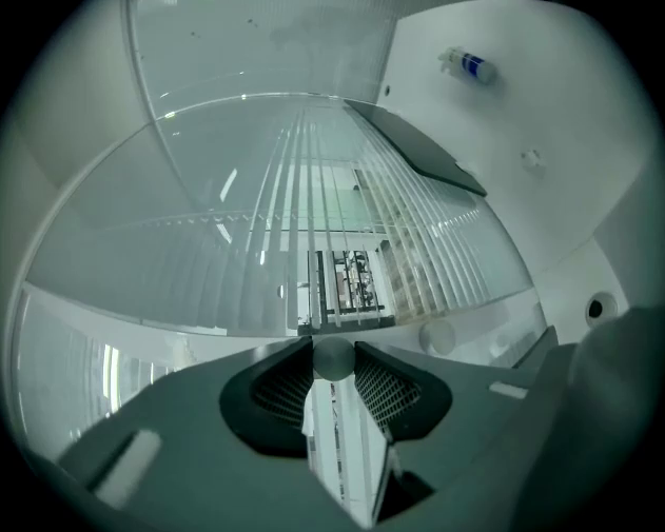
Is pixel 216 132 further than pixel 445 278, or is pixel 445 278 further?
pixel 216 132

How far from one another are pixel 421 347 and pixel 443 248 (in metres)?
0.143

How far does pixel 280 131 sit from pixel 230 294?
46.4 centimetres

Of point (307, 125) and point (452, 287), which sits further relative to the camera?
point (307, 125)

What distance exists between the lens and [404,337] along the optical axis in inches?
5.16

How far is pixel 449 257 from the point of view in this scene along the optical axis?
192 millimetres

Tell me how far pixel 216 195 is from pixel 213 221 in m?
0.061

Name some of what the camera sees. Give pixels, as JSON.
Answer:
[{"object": "rounded grey blind control", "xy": [333, 356]}]

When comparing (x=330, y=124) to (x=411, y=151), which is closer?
(x=411, y=151)

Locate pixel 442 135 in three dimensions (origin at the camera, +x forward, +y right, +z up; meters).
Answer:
(0.360, 0.352, 0.417)

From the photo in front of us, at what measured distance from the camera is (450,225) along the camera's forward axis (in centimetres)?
22.4

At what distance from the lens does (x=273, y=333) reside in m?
0.133

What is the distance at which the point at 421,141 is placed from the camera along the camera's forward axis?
0.338m

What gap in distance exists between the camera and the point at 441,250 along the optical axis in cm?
19.6

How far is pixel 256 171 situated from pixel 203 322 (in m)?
0.259

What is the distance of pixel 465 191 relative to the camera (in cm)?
27.9

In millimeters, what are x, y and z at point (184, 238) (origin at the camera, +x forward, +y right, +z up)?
(166, -196, 35)

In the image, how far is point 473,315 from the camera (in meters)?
0.150
